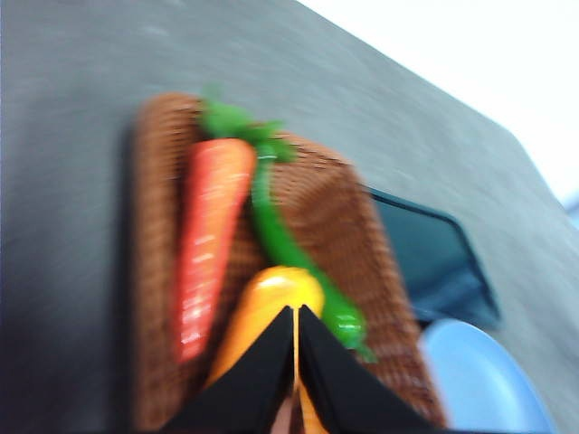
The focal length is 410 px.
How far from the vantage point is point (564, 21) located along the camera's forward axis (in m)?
0.854

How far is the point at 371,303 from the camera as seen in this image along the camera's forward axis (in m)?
0.317

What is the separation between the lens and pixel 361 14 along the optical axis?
0.753 meters

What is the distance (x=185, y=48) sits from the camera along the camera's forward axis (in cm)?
43.6

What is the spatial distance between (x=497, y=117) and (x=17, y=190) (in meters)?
1.083

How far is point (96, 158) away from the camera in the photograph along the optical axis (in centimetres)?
29.5

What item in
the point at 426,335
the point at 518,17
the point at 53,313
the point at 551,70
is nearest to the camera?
the point at 53,313

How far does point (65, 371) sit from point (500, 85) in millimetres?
1045

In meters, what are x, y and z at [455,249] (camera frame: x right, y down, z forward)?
(0.203, 0.043, 0.543)

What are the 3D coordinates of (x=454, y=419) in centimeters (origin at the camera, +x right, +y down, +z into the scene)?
(13.7, 18.2, 36.8)

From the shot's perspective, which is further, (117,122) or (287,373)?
(117,122)

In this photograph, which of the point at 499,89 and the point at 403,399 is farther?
the point at 499,89

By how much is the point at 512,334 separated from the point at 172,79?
1.620 ft

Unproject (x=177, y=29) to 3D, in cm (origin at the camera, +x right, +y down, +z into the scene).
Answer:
(-13.3, -20.2, 44.6)

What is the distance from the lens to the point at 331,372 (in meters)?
0.085

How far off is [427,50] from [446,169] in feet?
1.018

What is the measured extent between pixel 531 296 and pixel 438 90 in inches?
20.21

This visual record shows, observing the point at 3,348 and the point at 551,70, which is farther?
the point at 551,70

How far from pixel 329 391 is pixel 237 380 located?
0.018 metres

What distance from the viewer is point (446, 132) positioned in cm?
80.5

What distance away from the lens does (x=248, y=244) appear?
318mm

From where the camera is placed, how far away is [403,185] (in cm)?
56.1

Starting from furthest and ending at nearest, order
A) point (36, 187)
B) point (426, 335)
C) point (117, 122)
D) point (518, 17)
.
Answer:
point (518, 17) → point (426, 335) → point (117, 122) → point (36, 187)
